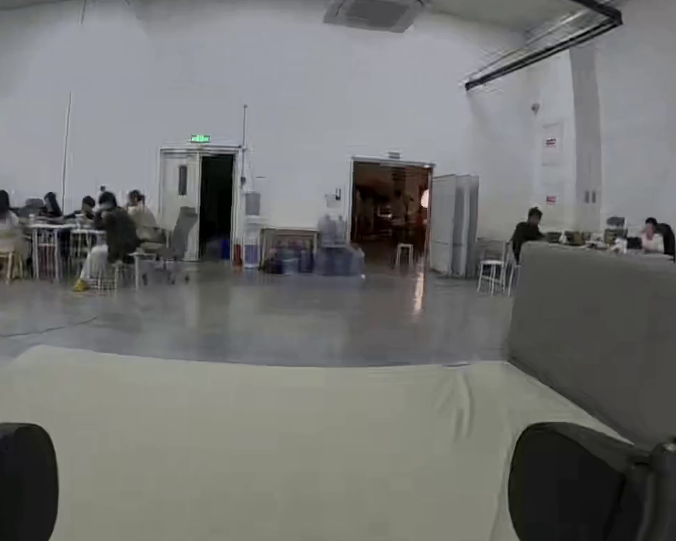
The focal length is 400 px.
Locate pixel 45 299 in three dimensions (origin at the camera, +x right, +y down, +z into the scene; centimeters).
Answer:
(-314.2, 39.2, 357.6)

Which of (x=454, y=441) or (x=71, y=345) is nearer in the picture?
(x=454, y=441)

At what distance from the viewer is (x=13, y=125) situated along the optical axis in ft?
19.002

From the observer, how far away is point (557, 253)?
4.417 ft

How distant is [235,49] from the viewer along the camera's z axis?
654.5cm

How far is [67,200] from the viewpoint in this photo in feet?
20.621

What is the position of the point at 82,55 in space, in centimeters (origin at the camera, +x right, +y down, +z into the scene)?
(-488.0, -414.0, 590.6)

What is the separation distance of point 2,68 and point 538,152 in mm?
11608

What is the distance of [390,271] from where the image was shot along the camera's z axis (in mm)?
7512

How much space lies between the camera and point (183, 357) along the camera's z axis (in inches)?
108.11

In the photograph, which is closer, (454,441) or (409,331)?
(454,441)

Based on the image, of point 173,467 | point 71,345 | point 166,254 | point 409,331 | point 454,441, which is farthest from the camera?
point 166,254

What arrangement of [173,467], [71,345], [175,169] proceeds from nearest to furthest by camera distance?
[173,467], [71,345], [175,169]

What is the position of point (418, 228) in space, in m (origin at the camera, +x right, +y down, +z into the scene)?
(1.736, -0.869, 8.524)

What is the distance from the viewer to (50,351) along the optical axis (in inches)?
50.85

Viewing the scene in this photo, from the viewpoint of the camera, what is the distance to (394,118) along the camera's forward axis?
7.339 meters

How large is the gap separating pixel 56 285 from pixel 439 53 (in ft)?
26.253

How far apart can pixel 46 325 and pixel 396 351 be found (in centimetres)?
304.6

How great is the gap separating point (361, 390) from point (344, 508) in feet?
1.985

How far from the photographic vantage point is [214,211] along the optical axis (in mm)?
7222

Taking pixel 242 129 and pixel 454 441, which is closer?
pixel 454 441

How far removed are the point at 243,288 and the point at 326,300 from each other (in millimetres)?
1205

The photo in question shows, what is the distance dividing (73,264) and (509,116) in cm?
883.3
